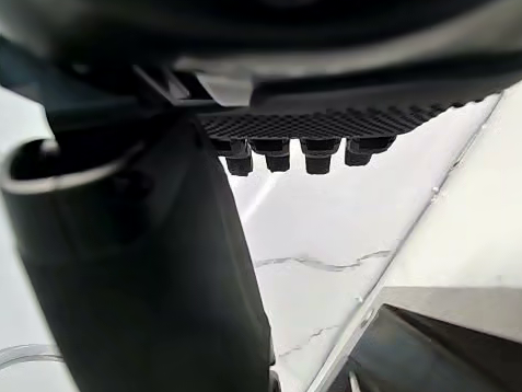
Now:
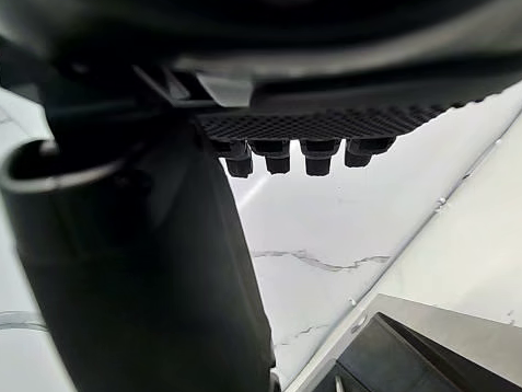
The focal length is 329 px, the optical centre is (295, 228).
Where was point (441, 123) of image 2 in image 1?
hidden
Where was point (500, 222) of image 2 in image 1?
[495, 204]
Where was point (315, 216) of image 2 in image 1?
[313, 219]
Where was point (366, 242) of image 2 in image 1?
[365, 239]
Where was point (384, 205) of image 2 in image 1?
[379, 200]
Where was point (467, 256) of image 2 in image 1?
[467, 241]
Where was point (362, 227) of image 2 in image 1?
[360, 224]
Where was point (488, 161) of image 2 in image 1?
[476, 145]
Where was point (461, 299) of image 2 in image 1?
[466, 284]
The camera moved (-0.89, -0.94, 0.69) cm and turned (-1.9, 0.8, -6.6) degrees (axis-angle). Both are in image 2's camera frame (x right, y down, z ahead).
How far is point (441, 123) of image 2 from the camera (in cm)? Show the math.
Match in image 1: hidden, so can't triangulate
Estimated depth ≈ 53.7 cm
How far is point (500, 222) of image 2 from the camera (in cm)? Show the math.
Match in image 1: (495, 204)
Lens distortion: small
With the camera's turn undone = (495, 204) rotated by (1.9, -0.8, 6.6) degrees = (491, 216)
Disparity in x = 491 - 500 = -9 px, too small to triangulate
Estimated depth ≈ 48.2 cm
